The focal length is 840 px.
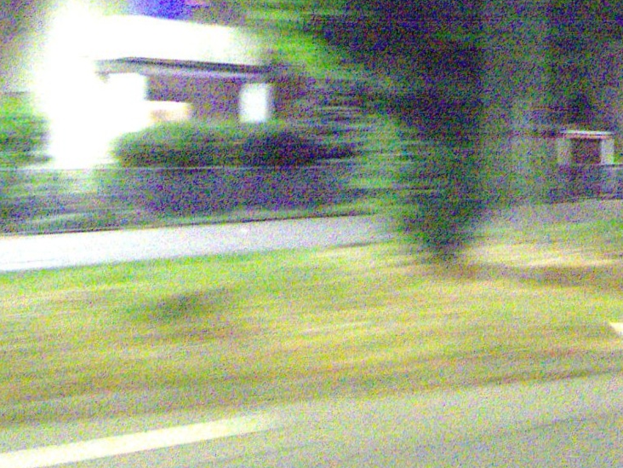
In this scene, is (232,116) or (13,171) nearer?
(13,171)

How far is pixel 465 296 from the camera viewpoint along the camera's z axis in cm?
665

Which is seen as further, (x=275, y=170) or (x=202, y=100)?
(x=202, y=100)

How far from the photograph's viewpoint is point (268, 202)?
18106 millimetres

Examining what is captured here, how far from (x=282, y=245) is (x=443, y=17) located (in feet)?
12.2

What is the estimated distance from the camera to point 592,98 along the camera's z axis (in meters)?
36.9

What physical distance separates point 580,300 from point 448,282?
1482 millimetres

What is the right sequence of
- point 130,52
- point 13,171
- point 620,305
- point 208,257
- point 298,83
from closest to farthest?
point 620,305 < point 208,257 < point 13,171 < point 130,52 < point 298,83

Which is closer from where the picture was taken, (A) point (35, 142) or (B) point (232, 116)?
(A) point (35, 142)

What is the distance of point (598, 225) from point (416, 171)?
15.8ft

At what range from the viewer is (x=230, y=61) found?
1952cm

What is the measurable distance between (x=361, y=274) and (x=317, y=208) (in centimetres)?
968

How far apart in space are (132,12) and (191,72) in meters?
2.96

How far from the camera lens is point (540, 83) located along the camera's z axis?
882 centimetres

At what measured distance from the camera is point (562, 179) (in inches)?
976

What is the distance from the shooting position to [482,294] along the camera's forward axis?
6.66 metres

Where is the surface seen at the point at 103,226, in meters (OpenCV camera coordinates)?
(-3.38, -0.15, 14.43)

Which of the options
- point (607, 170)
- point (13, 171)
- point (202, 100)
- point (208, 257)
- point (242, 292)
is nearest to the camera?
point (242, 292)

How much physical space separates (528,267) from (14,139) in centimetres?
1089

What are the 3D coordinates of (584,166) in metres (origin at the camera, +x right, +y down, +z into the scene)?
(8.59, -1.99, 25.48)

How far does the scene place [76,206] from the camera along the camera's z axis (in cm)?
1540

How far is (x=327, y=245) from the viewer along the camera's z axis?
424 inches

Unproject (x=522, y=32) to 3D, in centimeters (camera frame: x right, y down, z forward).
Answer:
(195, -179, 750)
